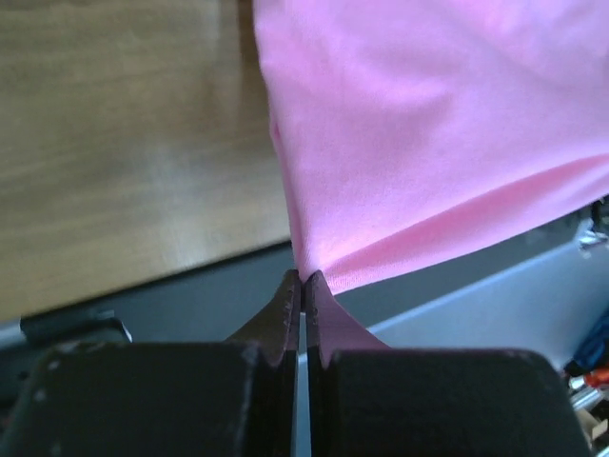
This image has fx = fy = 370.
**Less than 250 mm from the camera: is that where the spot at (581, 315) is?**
No.

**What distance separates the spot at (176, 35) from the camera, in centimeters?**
Around 14.8 cm.

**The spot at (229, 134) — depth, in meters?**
Around 0.181 m.

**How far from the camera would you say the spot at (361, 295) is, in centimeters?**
Around 30.4 cm.

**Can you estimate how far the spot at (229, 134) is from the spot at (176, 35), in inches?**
Around 1.9 in.

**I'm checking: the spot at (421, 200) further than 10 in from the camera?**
No.

